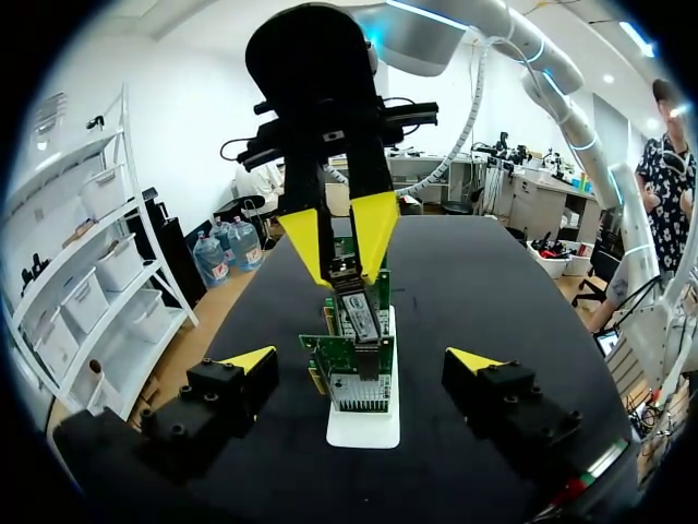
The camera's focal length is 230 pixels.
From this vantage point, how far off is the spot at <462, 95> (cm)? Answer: around 208.9 cm
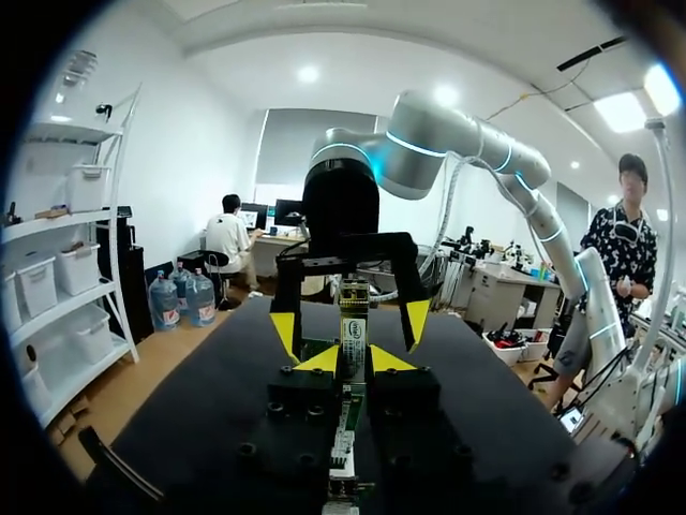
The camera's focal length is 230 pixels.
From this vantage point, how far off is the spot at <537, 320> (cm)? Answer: around 177.1 cm
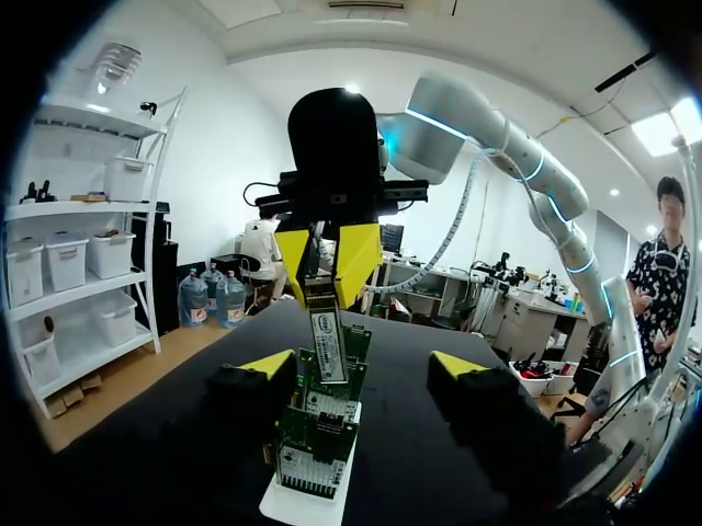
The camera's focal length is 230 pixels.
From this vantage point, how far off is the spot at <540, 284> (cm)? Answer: around 235.8 cm
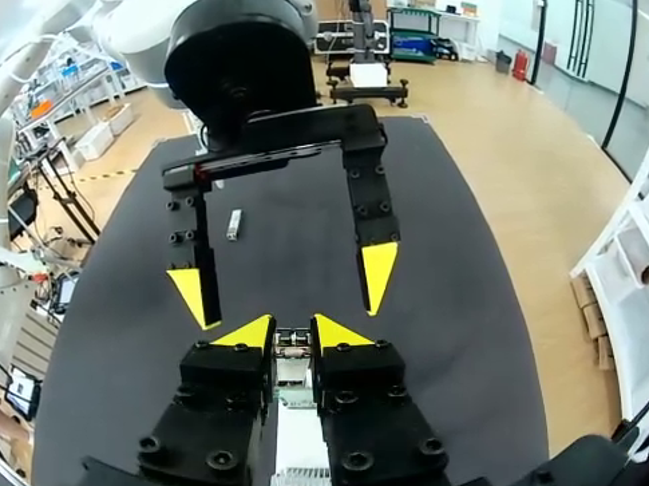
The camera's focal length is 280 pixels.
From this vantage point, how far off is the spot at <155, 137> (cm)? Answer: around 218.4 cm
